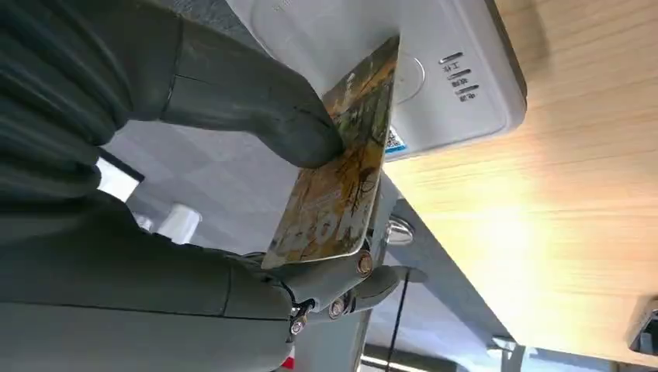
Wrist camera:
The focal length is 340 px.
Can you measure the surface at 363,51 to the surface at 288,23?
3.2 centimeters
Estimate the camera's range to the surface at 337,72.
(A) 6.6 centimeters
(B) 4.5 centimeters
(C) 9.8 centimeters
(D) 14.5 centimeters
D
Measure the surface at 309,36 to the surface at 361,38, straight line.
2.2 centimeters
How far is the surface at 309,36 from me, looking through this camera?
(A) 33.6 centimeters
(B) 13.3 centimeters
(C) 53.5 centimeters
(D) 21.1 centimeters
B
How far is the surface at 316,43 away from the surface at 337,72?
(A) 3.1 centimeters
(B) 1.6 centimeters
B
